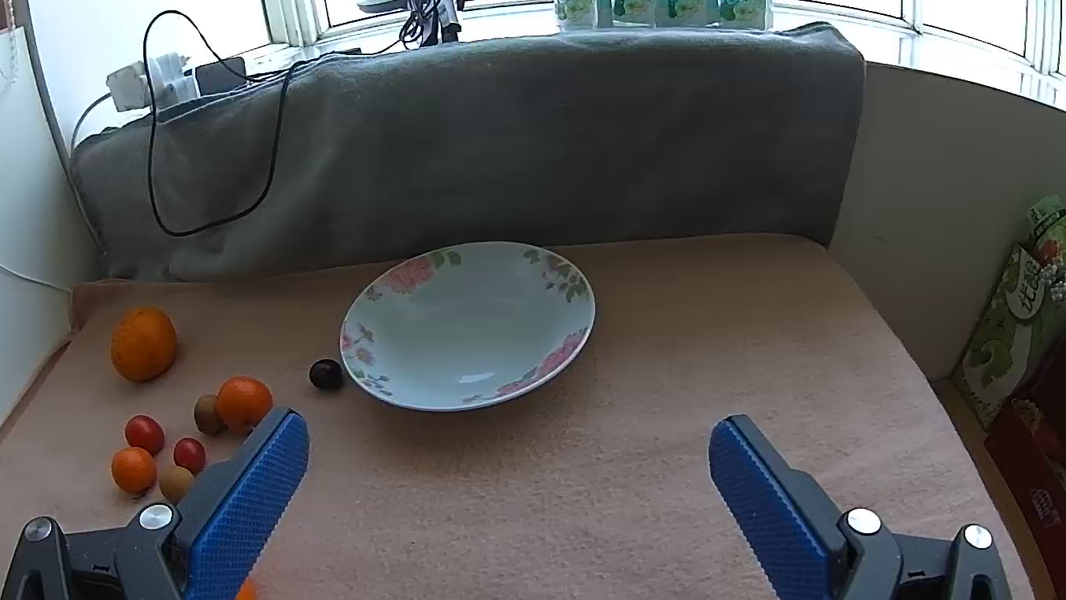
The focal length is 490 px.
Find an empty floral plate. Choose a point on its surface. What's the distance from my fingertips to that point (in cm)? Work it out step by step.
Where the fingertips would meet: at (508, 410), depth ≈ 12.9 cm
Empty floral plate: at (468, 326), depth ≈ 36.1 cm
Forward = object depth - fingertip depth = 36.1 - 12.9 = 23.2 cm
Right of the fingertips ≈ -2.8 cm
Down from the fingertips ≈ 0.0 cm
Total distance = √(forward² + right² + down²) = √(23.2² + (-2.8)² + 0.0²) = 23.4 cm
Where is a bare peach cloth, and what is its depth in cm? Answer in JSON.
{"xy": [542, 529], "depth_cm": 22.3}
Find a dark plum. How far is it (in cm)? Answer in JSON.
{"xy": [326, 373], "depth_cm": 32.5}
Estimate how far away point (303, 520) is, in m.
0.237
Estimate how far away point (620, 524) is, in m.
0.218
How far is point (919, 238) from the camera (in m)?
0.386
